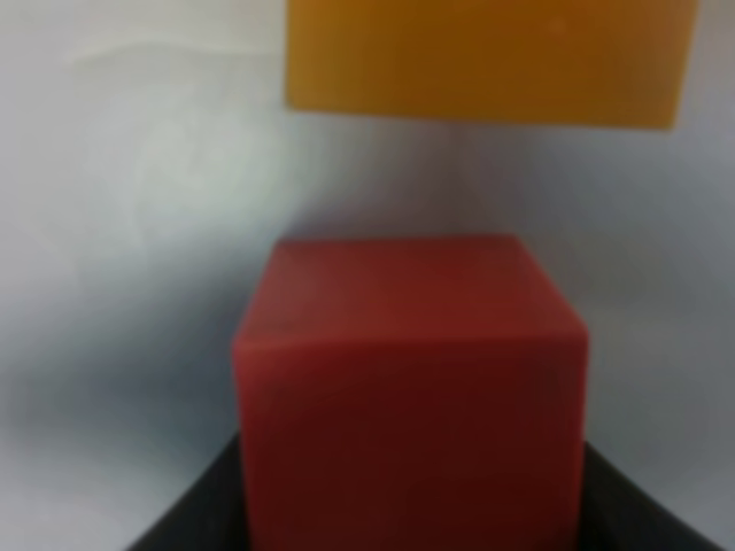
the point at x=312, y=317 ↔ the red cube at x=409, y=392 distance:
15 mm
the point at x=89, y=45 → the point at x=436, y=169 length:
54 mm
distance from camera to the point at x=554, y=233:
112 mm
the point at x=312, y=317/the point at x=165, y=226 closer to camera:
The point at x=312, y=317
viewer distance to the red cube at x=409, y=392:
87 mm
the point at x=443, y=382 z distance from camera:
87 mm
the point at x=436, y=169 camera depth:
110 mm
